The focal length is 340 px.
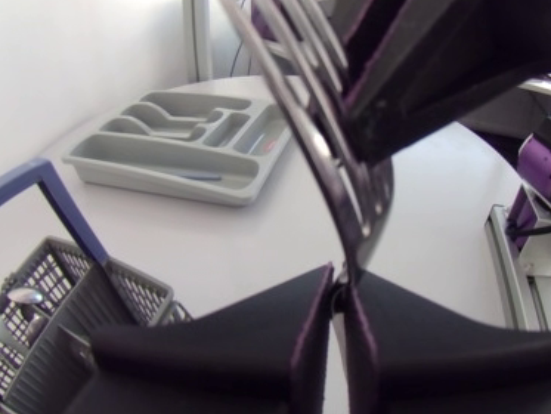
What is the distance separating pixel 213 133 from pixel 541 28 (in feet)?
1.67

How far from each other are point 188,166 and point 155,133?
13.2 cm

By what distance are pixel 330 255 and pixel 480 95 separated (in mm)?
319

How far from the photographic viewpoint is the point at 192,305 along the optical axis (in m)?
0.33

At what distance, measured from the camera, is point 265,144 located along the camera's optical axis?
0.57m

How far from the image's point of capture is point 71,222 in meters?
0.18

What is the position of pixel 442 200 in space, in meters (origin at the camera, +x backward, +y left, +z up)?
(-0.426, -0.232, 0.008)

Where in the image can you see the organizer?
(182, 141)

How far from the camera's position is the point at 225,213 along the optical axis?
1.428 ft

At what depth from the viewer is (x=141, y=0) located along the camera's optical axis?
841mm

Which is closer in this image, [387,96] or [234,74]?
[387,96]

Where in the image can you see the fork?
[321, 130]

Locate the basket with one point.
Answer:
(42, 323)

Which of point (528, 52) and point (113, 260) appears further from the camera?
point (113, 260)

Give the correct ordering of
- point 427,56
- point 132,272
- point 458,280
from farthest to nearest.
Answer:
point 458,280
point 132,272
point 427,56

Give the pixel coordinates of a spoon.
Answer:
(19,297)

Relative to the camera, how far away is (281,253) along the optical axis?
37.6 cm

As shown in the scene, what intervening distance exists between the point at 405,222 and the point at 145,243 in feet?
1.08

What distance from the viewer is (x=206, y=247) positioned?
0.39 m

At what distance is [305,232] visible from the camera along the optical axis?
1.307ft

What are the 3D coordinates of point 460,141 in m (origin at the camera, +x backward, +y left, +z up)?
(-0.557, -0.347, 0.126)
